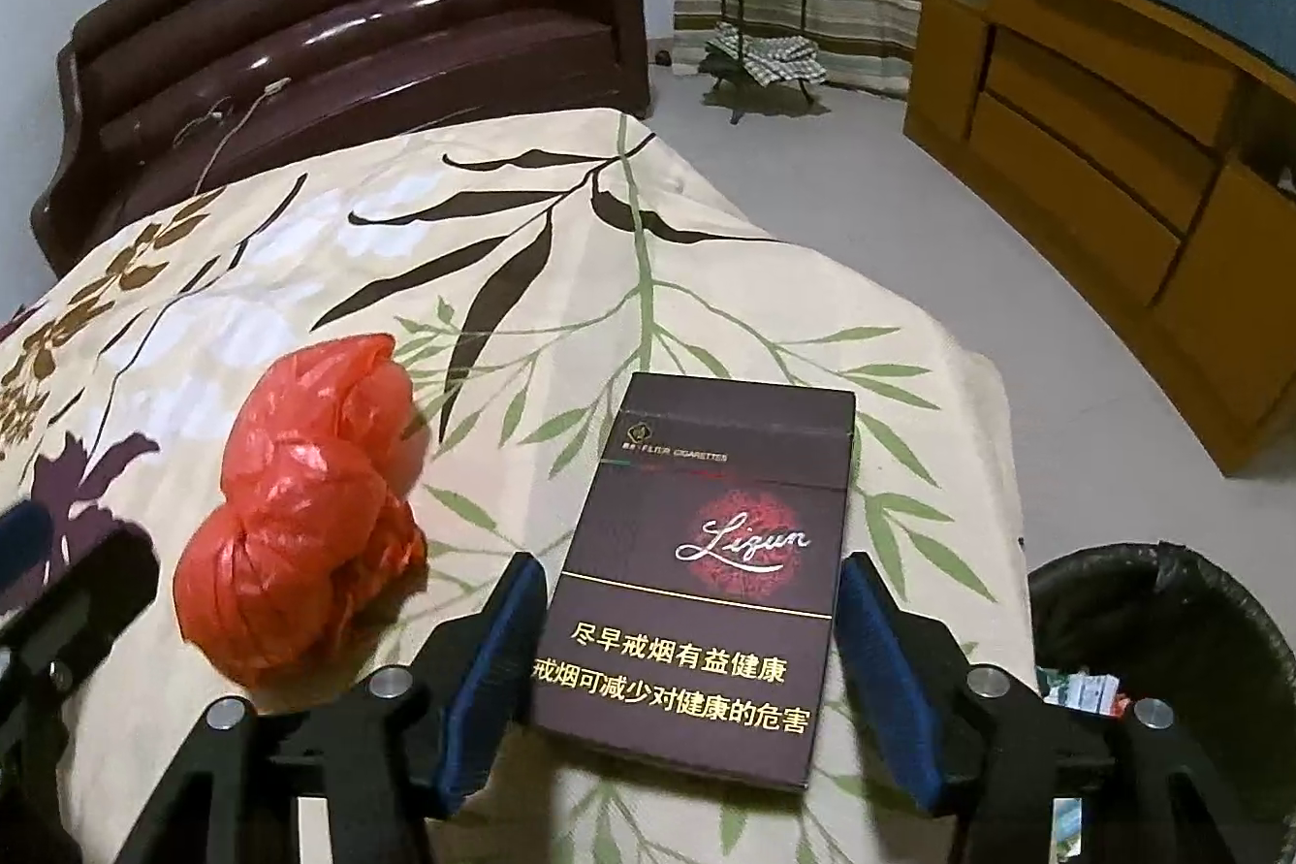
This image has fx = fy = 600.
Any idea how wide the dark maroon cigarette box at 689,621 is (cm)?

5.2 centimetres

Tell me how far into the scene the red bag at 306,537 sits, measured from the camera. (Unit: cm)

10.5 centimetres

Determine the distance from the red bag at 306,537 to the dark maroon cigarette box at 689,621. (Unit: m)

0.081 metres

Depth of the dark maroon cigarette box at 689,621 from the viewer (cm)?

10.5 centimetres

